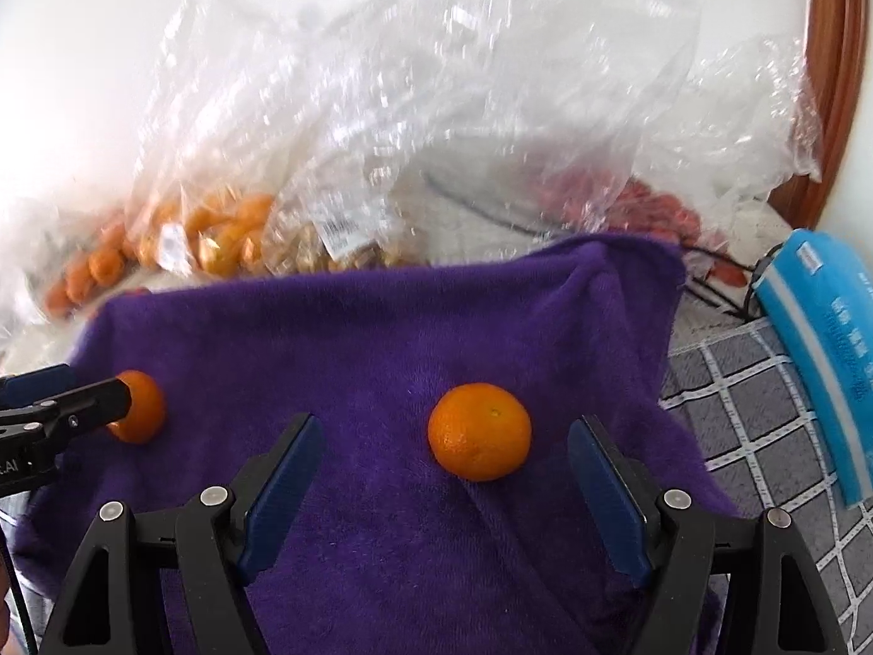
Prompt: The gripper's maximum opening is 2 cm. Is the tangerine @ x=478, y=426 too wide to go between the fingers?
A) No
B) Yes
Response: B

Prompt: Camera directions only: what left/right, up/down and forward/back move takes the towel @ x=415, y=583 to the tangerine @ x=478, y=426?
A) 2.4 cm to the left, 6.1 cm down and 1.5 cm forward
B) 2.4 cm to the left, 6.1 cm up and 1.5 cm forward
C) 2.4 cm to the right, 6.1 cm up and 1.5 cm forward
D) 2.4 cm to the right, 6.1 cm down and 1.5 cm forward
Response: C

